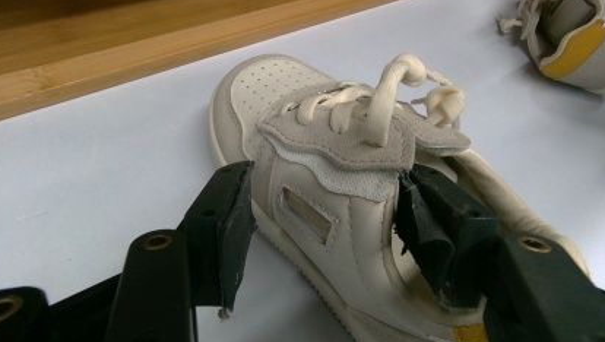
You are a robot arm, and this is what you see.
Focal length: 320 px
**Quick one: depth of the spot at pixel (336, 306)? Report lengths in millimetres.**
~106 mm

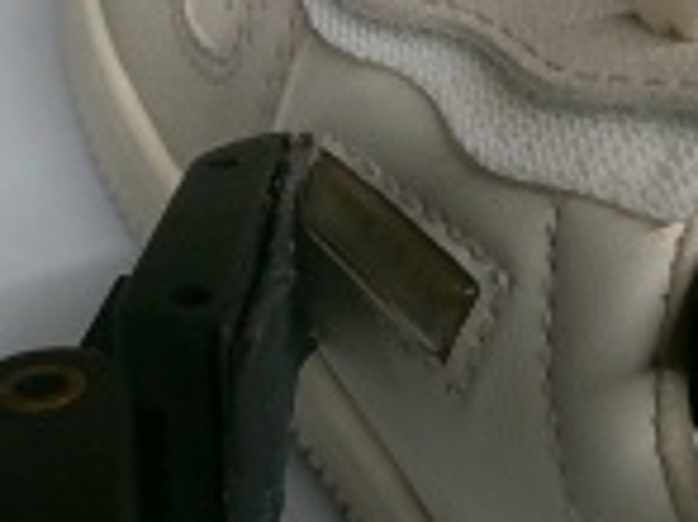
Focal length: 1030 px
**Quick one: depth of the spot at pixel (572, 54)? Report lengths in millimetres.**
~85 mm

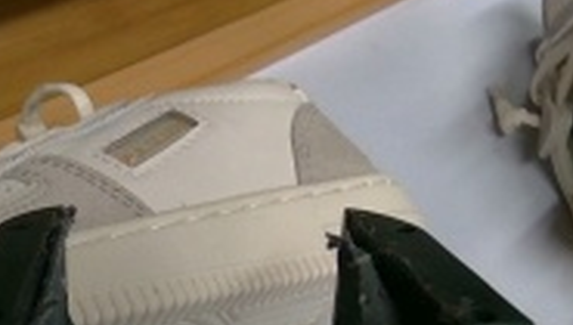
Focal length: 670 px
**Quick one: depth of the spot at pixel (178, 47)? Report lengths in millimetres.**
~255 mm

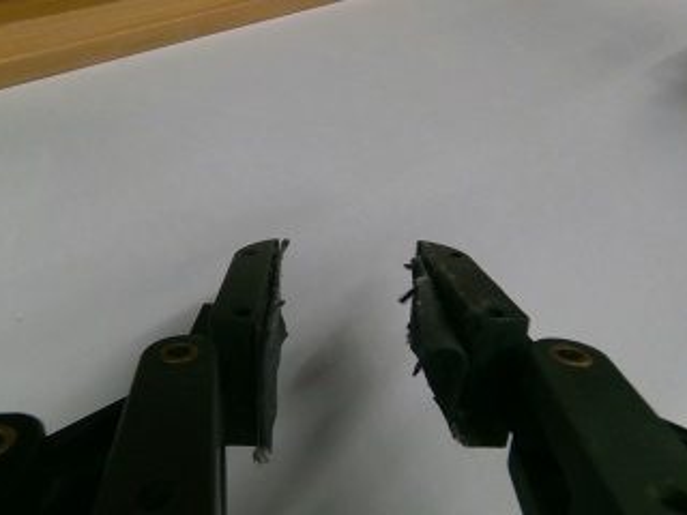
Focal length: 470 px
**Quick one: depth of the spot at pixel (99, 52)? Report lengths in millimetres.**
~165 mm

